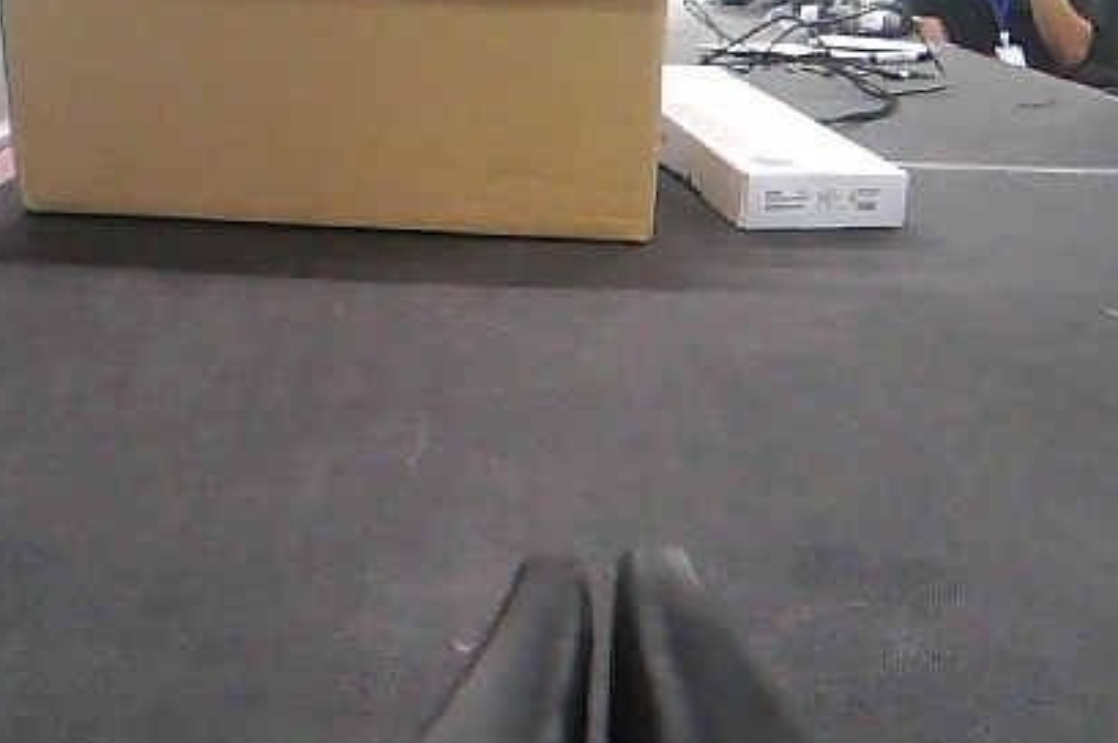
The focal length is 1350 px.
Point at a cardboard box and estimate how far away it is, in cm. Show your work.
Location: (241, 45)
Endpoints: (3, 31), (659, 65)
Apparent size = sqrt((659 - 3)^2 + (65 - 31)^2) = 657 px
Real size: about 44.4 cm
Distance = focal length * real size / apparent size = 1350 * 44.4 / 657 = 91.2 cm
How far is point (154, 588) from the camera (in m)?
0.49
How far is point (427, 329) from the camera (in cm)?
78.5
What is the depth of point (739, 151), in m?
1.11
